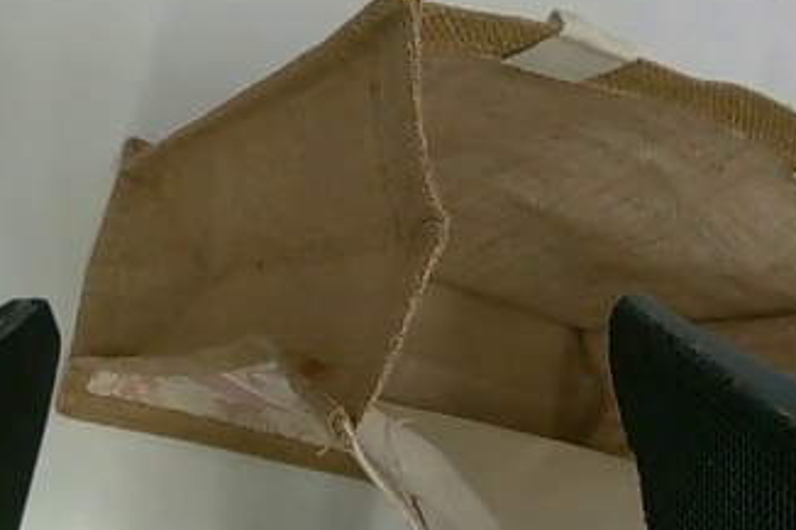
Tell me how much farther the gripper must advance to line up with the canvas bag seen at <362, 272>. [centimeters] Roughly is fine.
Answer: Still 10 centimeters.
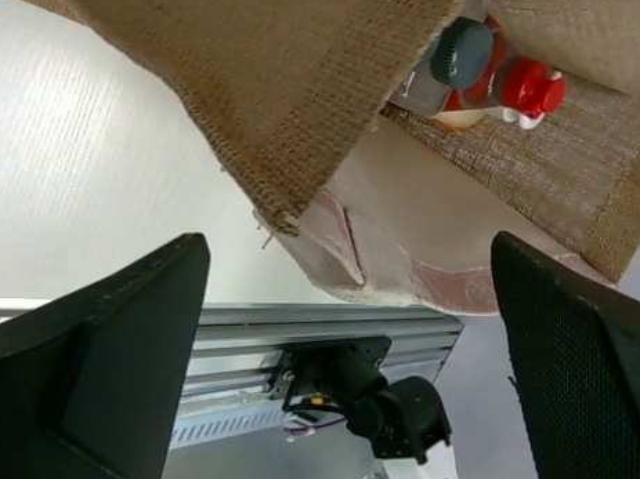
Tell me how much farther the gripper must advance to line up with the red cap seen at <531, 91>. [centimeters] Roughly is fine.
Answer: Still 15 centimeters.
